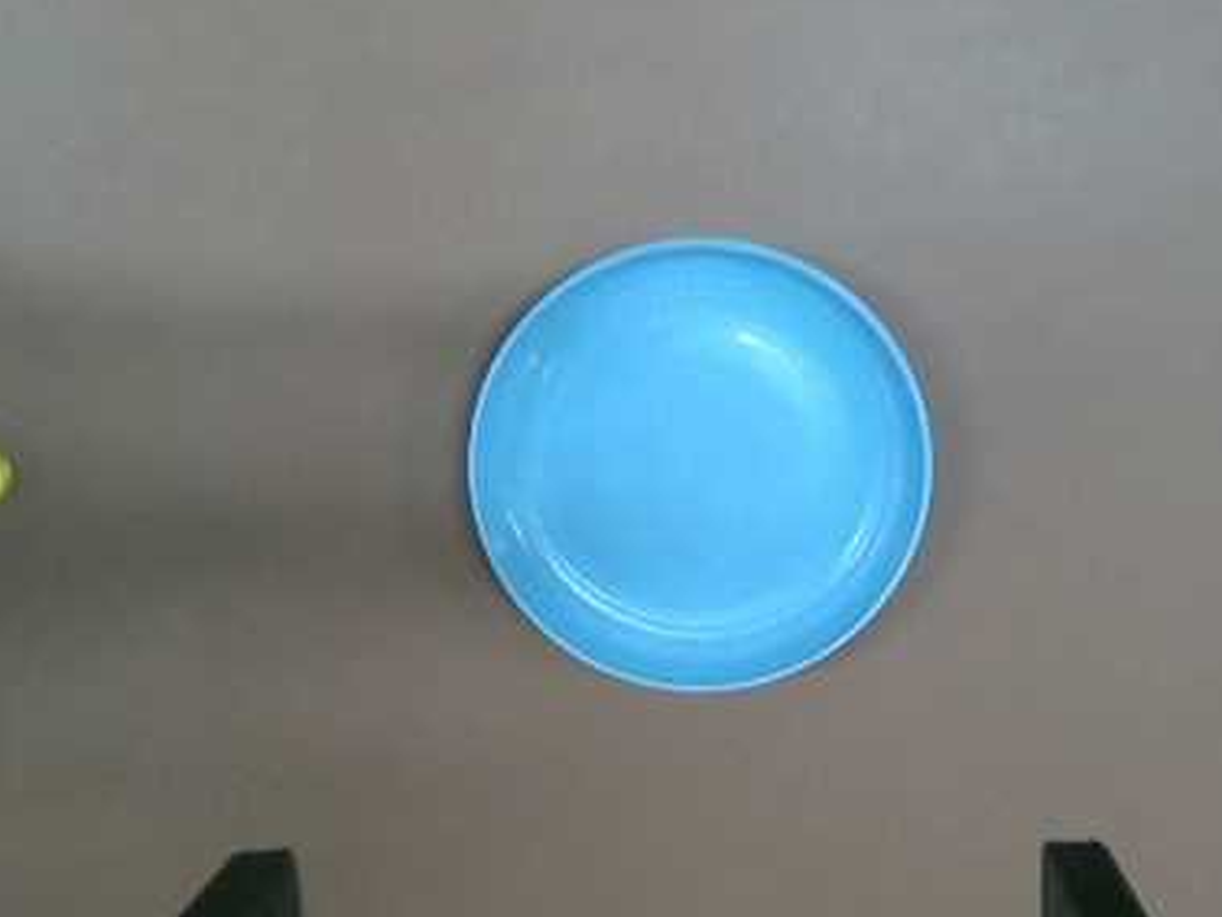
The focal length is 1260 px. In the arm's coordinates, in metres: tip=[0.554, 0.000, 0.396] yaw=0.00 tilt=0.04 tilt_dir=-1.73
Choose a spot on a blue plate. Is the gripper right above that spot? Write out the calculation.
Blue plate: at (703, 434)
Spot straight below the gripper: (730, 399)
Error right in the picture ≈ -0.012 m
Error up in the picture ≈ -0.015 m
Picture right, in the arm's axes = (cos(yaw), sin(yaw)) = (cos(0.00), sin(0.00)) = (1.000, 0.000)
Picture up, in the arm's axes = (-sin(yaw), cos(yaw)) = (0.000, 1.000)
Move = error right * picture right + error up * picture up = -0.012 * (1.000, 0.000) + (-0.015) * (0.000, 1.000) = (-0.012, -0.015) m
Target = tip + move = (0.554, 0.000) + (-0.012, -0.015) = (0.542, -0.015) m
Distance to move = sqrt((-0.012)^2 + (-0.015)^2) = 0.019 m
Lined up (within 0.02 m)? 0.019 < 0.02, so yes
